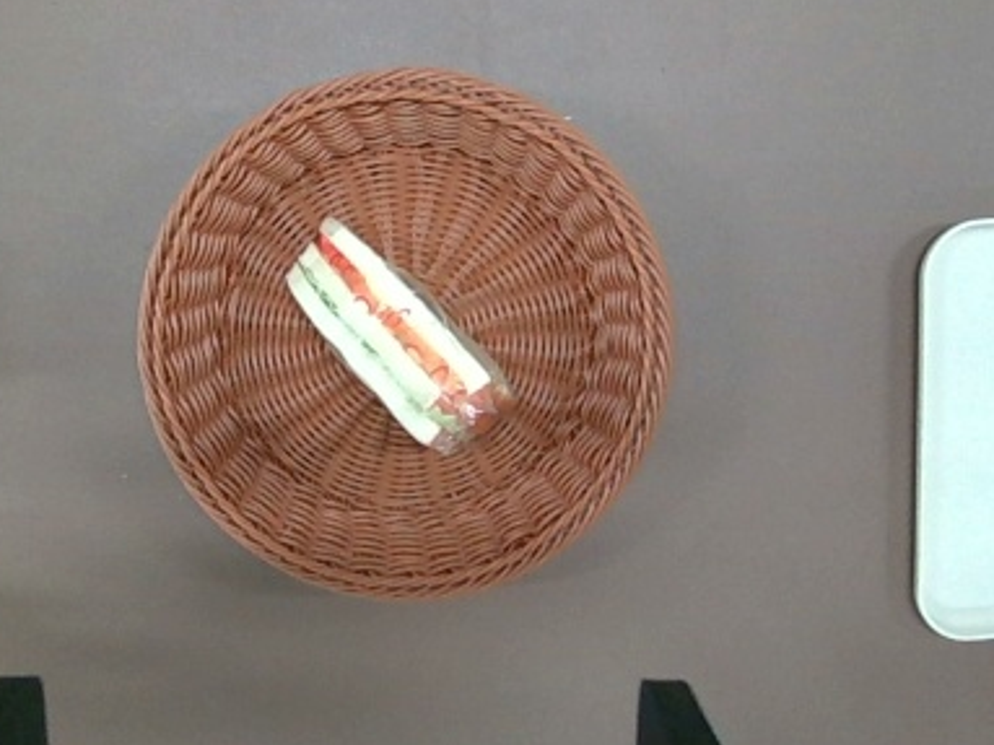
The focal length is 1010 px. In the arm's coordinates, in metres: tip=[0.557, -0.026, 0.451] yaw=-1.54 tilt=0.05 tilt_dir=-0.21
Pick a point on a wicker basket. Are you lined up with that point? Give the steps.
Wicker basket: pixel (240, 489)
Where the gripper would land: (389, 395)
Error right in the picture ≈ -0.089 m
Error up in the picture ≈ -0.064 m
Picture right, in the arm's axes = (cos(yaw), sin(yaw)) = (cos(-1.54), sin(-1.54)) = (0.031, -1.000)
Picture up, in the arm's axes = (-sin(yaw), cos(yaw)) = (1.000, 0.031)
Move = error right * picture right + error up * picture up = -0.089 * (0.031, -1.000) + (-0.064) * (1.000, 0.031) = (-0.067, 0.087) m
Target = tip + move = (0.557, -0.026) + (-0.067, 0.087) = (0.490, 0.061) m
Length of the move = sqrt((-0.067)^2 + 0.087^2) = 0.110 m
Lined up (within 0.02 m)? 0.110 >= 0.02, so no
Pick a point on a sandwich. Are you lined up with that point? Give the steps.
Sandwich: pixel (398, 341)
Where the gripper would land: (389, 395)
Error right in the picture ≈ 0.005 m
Error up in the picture ≈ 0.026 m
Picture right, in the arm's axes = (cos(yaw), sin(yaw)) = (cos(-1.54), sin(-1.54)) = (0.031, -1.000)
Picture up, in the arm's axes = (-sin(yaw), cos(yaw)) = (1.000, 0.031)
Move = error right * picture right + error up * picture up = 0.005 * (0.031, -1.000) + 0.026 * (1.000, 0.031) = (0.026, -0.004) m
Target = tip + move = (0.557, -0.026) + (0.026, -0.004) = (0.583, -0.030) m
Length of the move = sqrt(0.026^2 + (-0.004)^2) = 0.026 m
Lined up (within 0.02 m)? 0.026 >= 0.02, so no
